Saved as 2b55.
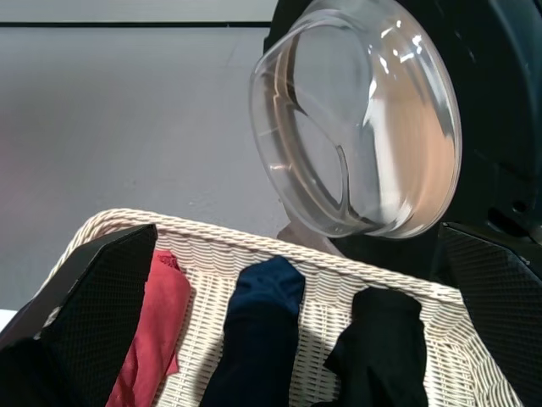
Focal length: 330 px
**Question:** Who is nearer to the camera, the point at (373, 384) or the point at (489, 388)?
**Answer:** point at (373, 384)

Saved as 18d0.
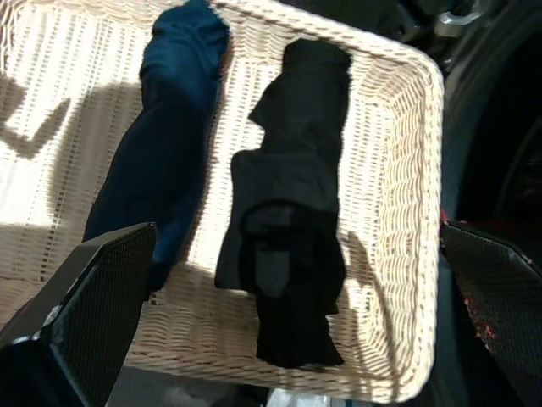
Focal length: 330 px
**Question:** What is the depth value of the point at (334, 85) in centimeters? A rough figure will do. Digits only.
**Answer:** 31

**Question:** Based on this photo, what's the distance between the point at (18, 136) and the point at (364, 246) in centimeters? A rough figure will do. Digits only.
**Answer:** 36

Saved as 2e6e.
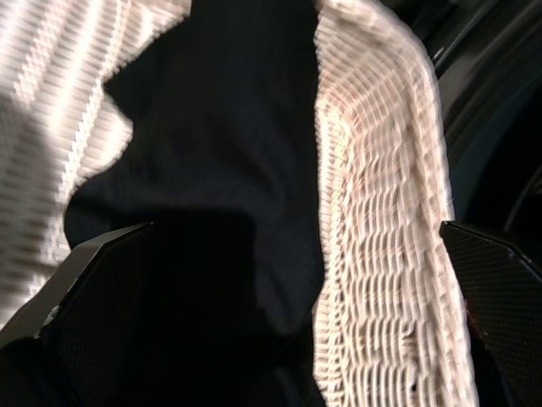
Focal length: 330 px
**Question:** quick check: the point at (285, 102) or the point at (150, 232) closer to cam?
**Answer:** point at (150, 232)

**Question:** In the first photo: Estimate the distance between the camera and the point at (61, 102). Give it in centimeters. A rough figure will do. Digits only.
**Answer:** 139

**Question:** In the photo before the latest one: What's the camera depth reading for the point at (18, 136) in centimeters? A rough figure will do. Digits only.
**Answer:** 32

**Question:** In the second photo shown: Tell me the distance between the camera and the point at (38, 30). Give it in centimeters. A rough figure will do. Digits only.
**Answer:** 33

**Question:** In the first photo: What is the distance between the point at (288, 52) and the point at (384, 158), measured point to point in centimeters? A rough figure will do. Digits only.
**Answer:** 18

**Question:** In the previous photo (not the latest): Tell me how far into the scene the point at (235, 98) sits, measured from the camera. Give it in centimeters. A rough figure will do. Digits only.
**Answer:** 35

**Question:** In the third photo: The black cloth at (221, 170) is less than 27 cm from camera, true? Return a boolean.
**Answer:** true

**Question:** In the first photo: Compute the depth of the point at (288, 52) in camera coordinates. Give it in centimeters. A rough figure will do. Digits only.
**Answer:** 40

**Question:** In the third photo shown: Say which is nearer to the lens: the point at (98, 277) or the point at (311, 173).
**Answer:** point at (98, 277)

